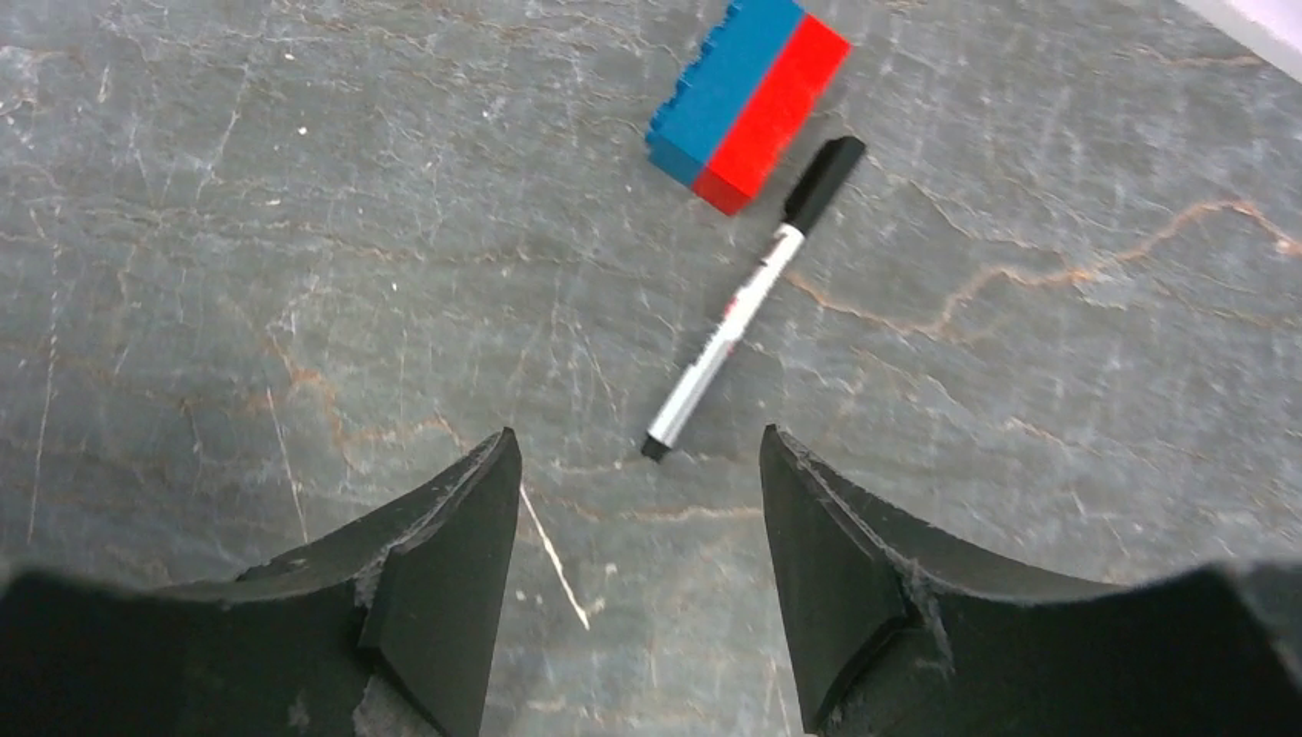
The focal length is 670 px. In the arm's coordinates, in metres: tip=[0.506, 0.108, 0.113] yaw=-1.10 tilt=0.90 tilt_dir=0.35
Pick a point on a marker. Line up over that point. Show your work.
Marker: pixel (829, 169)
Where the gripper would land: (605, 417)
Offset right in the picture: about 0.082 m
Offset up in the picture: about 0.092 m
Picture right, in the arm's axes = (cos(yaw), sin(yaw)) = (cos(-1.10), sin(-1.10)) = (0.454, -0.891)
Picture up, in the arm's axes = (-sin(yaw), cos(yaw)) = (0.891, 0.454)
Move = offset right * picture right + offset up * picture up = 0.082 * (0.454, -0.891) + 0.092 * (0.891, 0.454) = (0.119, -0.031) m
New position = tip + move = (0.506, 0.108) + (0.119, -0.031) = (0.625, 0.077) m
Length of the move = sqrt(0.119^2 + (-0.031)^2) = 0.123 m
Lined up already (within 0.02 m)? 0.123 >= 0.02, so no
